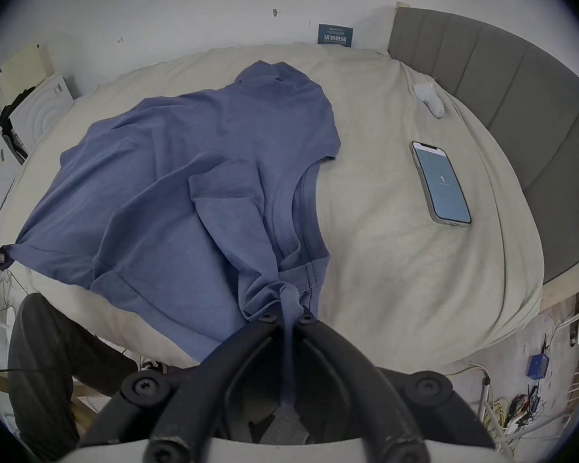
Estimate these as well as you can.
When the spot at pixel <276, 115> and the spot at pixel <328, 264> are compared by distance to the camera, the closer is the spot at pixel <328, 264>.
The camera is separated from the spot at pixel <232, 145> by 23 cm.
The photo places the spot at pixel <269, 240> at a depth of 18 cm.
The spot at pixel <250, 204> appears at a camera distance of 19 cm.
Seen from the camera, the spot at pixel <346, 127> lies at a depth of 27 cm.
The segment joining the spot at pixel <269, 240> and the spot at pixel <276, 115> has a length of 20 cm.
